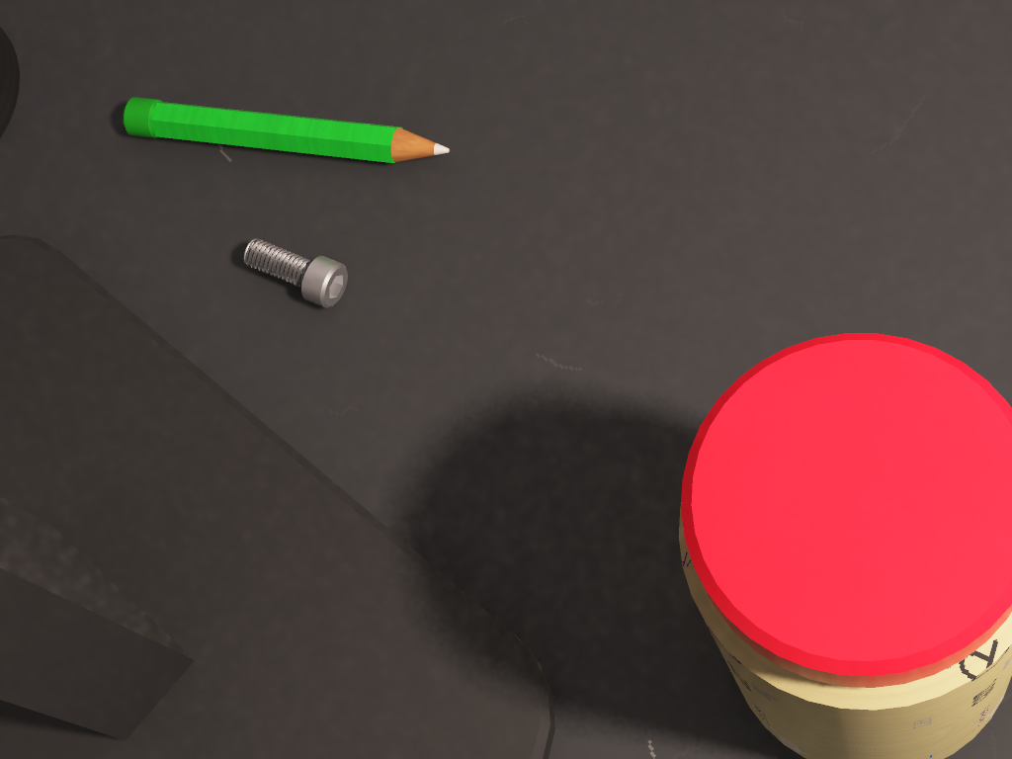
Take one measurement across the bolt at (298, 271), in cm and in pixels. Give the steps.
Physical size ≈ 2.9 cm
Opposite edges: (245, 249), (344, 290)
Size in pixels = √((344 − 245)² + (290 − 249)²) = 107 px
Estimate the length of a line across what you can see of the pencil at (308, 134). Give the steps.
Physical size ≈ 9.5 cm
Opposite edges: (122, 115), (449, 149)
Size in pixels = √((449 − 122)² + (149 − 115)²) = 329 px
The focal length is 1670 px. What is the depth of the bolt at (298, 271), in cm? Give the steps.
Depth = focal length × physical size ÷ size in pixels = 1670 × 2.9 ÷ 107 = 45.3 cm
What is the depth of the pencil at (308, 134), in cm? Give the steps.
Depth = focal length × physical size ÷ size in pixels = 1670 × 9.5 ÷ 329 = 48.2 cm
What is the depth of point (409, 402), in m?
0.427
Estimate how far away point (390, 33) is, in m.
0.467
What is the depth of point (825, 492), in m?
0.275
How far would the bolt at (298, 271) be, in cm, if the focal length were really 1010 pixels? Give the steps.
Depth = focal length × physical size ÷ size in pixels = 1010 × 2.9 ÷ 107 = 27.4 cm
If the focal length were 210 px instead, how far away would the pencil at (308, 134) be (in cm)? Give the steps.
Depth = focal length × physical size ÷ size in pixels = 210 × 9.5 ÷ 329 = 6.1 cm
